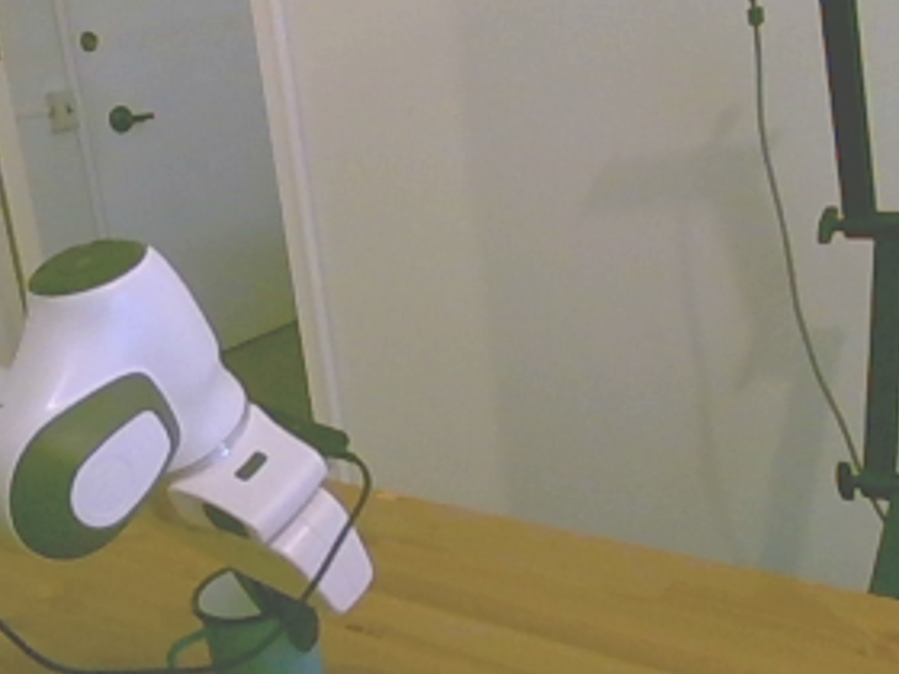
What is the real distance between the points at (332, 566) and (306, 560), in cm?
2.0
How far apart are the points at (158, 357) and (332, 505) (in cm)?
14.2
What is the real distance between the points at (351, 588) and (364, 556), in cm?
2.1
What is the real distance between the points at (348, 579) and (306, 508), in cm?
5.3
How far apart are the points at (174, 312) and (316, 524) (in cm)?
15.4
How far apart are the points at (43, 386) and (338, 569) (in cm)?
21.4
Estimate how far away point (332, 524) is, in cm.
75.8
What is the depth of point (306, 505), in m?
0.757
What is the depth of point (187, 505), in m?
0.757
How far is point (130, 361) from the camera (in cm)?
69.3
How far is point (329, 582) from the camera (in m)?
0.758
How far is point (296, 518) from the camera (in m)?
0.751
